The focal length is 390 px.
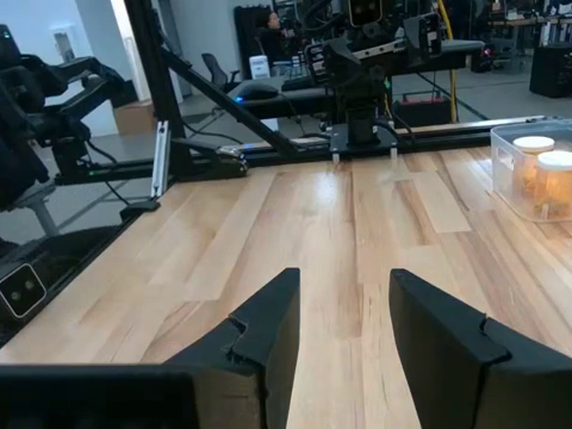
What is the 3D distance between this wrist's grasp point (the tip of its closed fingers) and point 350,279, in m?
0.291

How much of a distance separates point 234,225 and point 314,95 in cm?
64.2

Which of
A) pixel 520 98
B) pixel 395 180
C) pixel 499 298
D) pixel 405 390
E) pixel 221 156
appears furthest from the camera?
pixel 520 98

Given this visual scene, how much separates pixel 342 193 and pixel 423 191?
0.118 metres

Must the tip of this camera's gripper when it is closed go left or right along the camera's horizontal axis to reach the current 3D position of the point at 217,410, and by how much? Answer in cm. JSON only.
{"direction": "left", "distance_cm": 2.5}

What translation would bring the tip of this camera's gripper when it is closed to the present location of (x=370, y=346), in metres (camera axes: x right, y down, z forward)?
(0.049, 0.086, 0.201)

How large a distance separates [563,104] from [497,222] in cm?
419.7

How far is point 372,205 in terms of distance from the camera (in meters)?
0.535

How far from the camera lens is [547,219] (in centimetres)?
42.5

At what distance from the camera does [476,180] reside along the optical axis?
0.559 meters

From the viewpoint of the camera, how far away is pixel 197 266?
18.00 inches

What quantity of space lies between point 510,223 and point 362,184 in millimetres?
228

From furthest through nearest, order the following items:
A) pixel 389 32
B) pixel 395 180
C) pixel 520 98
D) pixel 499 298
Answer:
pixel 520 98
pixel 395 180
pixel 389 32
pixel 499 298

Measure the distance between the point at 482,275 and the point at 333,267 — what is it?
5.80 inches

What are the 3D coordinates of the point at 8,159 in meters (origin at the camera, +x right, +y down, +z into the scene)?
(-0.443, -0.089, 0.655)

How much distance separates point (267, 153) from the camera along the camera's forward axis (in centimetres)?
77.0

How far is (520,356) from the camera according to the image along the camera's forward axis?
0.190 feet

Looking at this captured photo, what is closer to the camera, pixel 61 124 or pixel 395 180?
pixel 395 180

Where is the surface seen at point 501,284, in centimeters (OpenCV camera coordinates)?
(20.0, 6.5, 34.8)

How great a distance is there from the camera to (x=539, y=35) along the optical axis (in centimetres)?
451.8

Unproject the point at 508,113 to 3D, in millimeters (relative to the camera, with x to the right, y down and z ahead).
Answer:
(2150, -974, 3627)

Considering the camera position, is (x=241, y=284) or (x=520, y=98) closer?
(x=241, y=284)

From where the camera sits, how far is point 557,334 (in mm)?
289

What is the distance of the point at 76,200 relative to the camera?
2.619 ft

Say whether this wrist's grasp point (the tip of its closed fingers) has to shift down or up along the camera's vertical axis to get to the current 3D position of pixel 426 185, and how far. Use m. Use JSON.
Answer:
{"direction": "up", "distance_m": 0.063}

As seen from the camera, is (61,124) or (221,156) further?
(61,124)

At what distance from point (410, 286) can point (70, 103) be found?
0.893 meters
